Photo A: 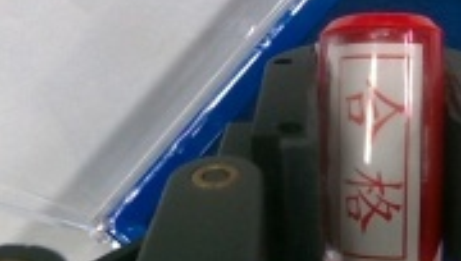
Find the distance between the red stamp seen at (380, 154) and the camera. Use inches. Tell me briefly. Maybe 3.6 inches.
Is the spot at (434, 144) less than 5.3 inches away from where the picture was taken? Yep
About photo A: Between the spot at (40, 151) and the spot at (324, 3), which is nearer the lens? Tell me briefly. I'd say the spot at (324, 3).
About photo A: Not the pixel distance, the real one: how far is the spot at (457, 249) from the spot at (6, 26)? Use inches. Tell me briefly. They're about 5.9 inches apart.
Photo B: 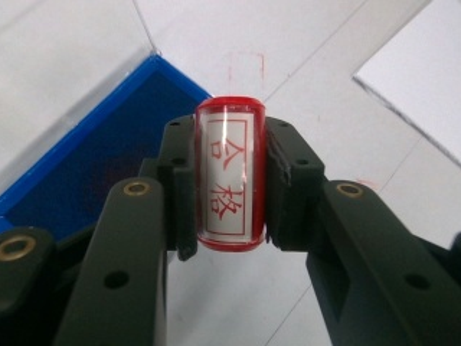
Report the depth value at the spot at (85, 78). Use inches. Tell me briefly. 7.6 inches.
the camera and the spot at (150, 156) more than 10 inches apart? Nope
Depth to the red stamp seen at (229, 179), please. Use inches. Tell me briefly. Looks like 3.8 inches.
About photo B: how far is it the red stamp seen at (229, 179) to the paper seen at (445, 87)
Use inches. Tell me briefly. Best guess: 8.3 inches.
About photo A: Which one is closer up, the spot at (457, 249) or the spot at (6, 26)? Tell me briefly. Should be the spot at (457, 249).
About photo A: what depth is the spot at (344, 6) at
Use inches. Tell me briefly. It's about 5.9 inches away.
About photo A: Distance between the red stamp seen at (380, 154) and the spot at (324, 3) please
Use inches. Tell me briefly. Close to 2.7 inches.
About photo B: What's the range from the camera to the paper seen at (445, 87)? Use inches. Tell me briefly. The depth is 9.1 inches.
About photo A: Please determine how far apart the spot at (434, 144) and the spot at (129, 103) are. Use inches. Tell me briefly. My estimate is 4.1 inches.
